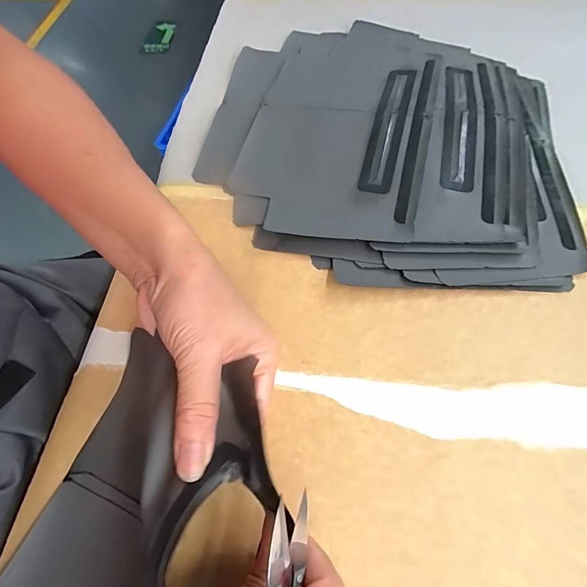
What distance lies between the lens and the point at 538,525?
218mm

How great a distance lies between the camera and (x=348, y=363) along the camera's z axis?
264 millimetres

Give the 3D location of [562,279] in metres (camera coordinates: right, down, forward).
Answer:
(0.206, -0.011, 0.277)

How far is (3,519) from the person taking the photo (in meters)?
0.244

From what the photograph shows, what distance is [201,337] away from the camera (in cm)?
18.9

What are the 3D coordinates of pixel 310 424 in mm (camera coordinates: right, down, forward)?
(11, 87, 249)

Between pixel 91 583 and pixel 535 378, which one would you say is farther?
pixel 535 378

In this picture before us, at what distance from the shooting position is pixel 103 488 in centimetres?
23.7

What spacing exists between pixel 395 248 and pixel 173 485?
0.718ft

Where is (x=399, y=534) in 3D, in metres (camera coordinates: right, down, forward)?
(0.063, 0.141, 0.221)

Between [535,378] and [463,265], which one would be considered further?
[463,265]

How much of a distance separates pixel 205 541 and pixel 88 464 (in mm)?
90

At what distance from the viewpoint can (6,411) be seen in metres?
0.266

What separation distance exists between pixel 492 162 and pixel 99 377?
1.182 ft

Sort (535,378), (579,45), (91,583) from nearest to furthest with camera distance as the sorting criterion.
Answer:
1. (91,583)
2. (535,378)
3. (579,45)

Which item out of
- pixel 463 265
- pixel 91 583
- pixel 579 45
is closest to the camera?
pixel 91 583

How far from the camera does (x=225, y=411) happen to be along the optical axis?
0.671 feet

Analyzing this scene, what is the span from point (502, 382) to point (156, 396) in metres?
0.225

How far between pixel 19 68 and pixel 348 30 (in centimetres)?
35.8

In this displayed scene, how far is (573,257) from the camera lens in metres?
0.282

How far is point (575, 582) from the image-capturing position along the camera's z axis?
0.676 feet

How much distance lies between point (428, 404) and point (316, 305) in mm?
105
